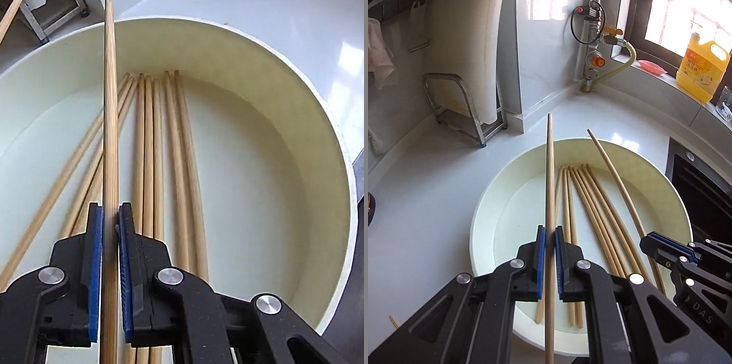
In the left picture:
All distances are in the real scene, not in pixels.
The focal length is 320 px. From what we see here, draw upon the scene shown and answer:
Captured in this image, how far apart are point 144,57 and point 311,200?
0.583 feet

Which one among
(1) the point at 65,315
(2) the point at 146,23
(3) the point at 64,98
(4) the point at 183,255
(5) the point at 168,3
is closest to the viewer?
(1) the point at 65,315

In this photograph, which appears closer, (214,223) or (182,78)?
(214,223)

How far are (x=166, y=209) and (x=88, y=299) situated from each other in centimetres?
14.0

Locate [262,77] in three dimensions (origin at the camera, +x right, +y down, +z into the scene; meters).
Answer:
(0.060, -0.072, 0.213)

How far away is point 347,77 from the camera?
272 millimetres

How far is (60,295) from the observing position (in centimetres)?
7.6

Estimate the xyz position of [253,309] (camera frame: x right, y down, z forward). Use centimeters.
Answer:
(2.0, 3.3, 7.6)

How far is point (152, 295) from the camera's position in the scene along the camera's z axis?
0.081 meters

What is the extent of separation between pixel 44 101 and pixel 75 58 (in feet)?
0.168

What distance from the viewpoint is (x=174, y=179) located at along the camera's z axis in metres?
0.224

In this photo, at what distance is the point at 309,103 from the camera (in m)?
0.178

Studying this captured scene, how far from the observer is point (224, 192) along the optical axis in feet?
0.708

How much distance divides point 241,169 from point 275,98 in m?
0.056

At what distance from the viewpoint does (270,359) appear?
61mm

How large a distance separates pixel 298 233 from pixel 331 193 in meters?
0.041

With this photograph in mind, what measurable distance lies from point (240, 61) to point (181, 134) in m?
0.071

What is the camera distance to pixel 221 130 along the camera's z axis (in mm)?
237

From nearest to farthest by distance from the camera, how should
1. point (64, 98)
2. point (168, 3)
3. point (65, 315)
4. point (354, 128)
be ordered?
point (65, 315) < point (354, 128) < point (64, 98) < point (168, 3)

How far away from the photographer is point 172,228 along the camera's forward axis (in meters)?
0.208

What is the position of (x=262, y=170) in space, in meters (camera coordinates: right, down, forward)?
(0.057, -0.007, 0.219)

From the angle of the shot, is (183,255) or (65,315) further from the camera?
(183,255)

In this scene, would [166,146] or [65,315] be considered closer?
[65,315]
